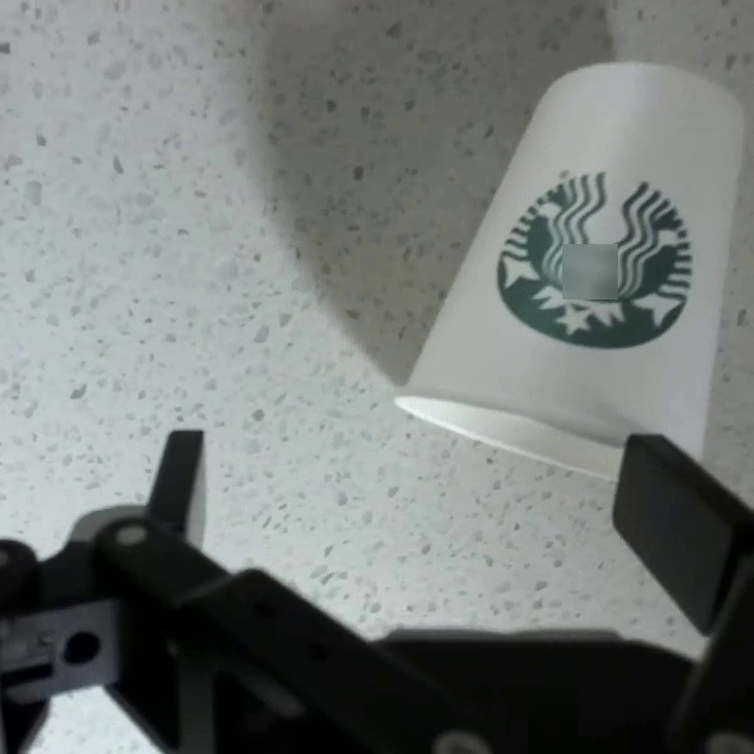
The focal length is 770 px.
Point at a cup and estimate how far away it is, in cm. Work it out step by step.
Position in the image: (590, 267)
Edge pixels: (481, 225), (720, 299)
Span in pixels = √((720 - 481)² + (299 - 225)²) = 250 px
True span ≈ 5.6 cm
Depth = focal length × true span / span in pixels = 770 × 5.6 / 250 = 17.2 cm
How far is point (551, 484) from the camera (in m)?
0.250
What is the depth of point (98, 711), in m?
0.224
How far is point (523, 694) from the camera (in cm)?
8.6
